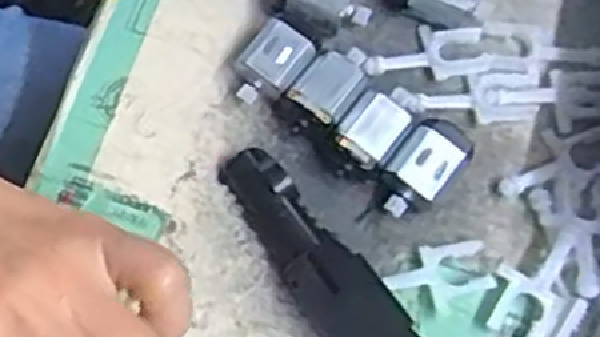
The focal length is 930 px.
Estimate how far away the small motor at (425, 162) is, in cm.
29.2
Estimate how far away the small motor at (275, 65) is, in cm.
30.6
